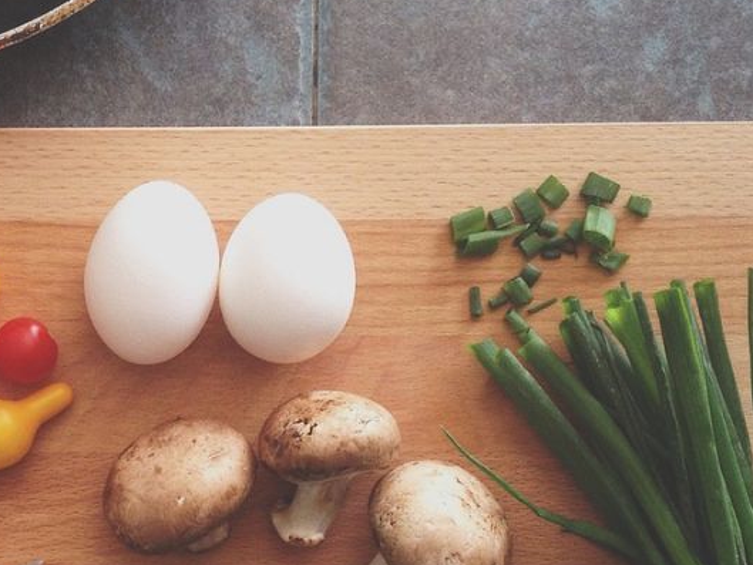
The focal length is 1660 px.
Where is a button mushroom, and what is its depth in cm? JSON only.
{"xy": [434, 537], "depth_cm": 50.7}
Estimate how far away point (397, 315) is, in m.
0.543
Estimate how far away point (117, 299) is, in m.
0.513
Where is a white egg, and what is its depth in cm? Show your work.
Position in the image: (151, 272)
Edge pixels: (137, 363), (165, 182)
Size in the image = √((165 − 137)² + (363 − 182)²) = 183 px
Physical size ≈ 5.6 cm
Depth = focal length × physical size / size in the image = 1660 × 5.6 / 183 = 50.8 cm
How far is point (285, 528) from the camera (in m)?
0.534
